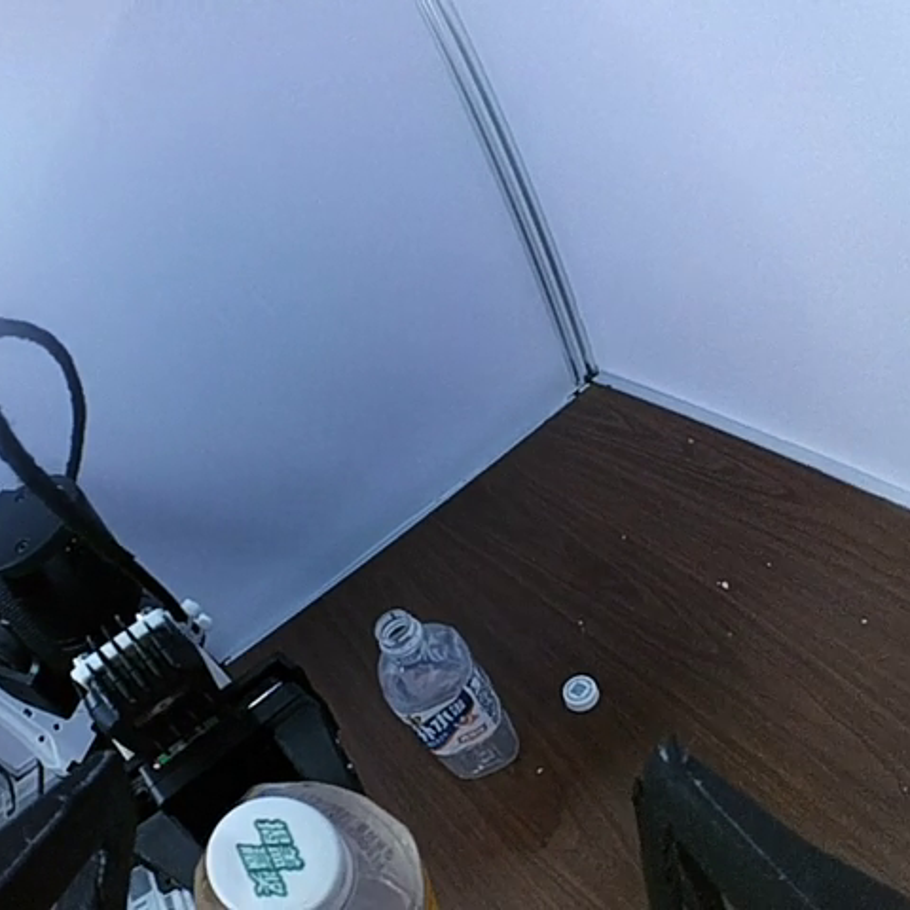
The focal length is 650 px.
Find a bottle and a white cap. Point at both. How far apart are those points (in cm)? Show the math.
Bottle: pixel (433, 683), depth ≈ 41.9 cm
White cap: pixel (273, 852), depth ≈ 11.1 cm
Gap in the image plane ≈ 9.8 cm
Depth gap = 41.9 - 11.1 = 30.8 cm
Distance = √(gap in the image plane² + depth gap²) = √(9.8² + 30.8²) = 32.3 cm
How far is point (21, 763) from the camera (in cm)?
70.8
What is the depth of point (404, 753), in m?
0.54
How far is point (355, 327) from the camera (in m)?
0.73
